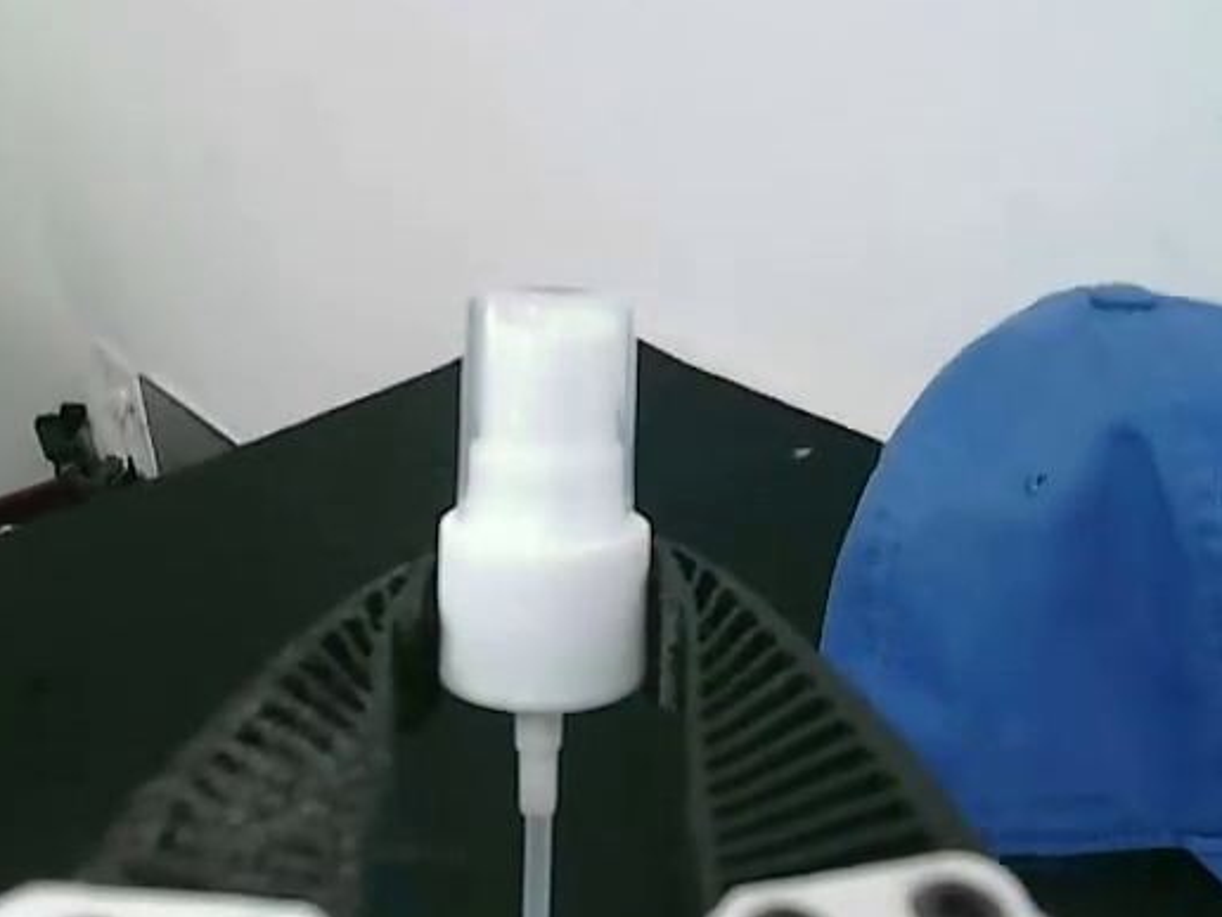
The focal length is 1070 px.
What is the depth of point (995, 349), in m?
0.27
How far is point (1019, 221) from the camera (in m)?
0.40
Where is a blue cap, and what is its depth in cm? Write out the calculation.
Pixel: (1118, 579)
Endpoints: (1100, 287), (1100, 854)
Apparent span = 854 - 287 = 567 px
Physical span ~ 13.3 cm
Distance from the camera = focal length * physical span / apparent span = 1070 * 13.3 / 567 = 25.1 cm
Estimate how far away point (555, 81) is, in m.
0.55
